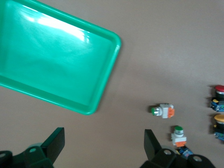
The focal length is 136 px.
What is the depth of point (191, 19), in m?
0.371
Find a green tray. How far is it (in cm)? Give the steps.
Pixel: (105, 70)
Opposite edges: (35, 96), (64, 12)
Size in pixels = √((64 − 35)² + (96 − 12)²) = 89 px
Actual size ≈ 24.9 cm
Distance = focal length × actual size ÷ size in pixels = 136 × 24.9 ÷ 89 = 38.0 cm
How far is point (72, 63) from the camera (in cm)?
39.6
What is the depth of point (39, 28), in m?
0.368
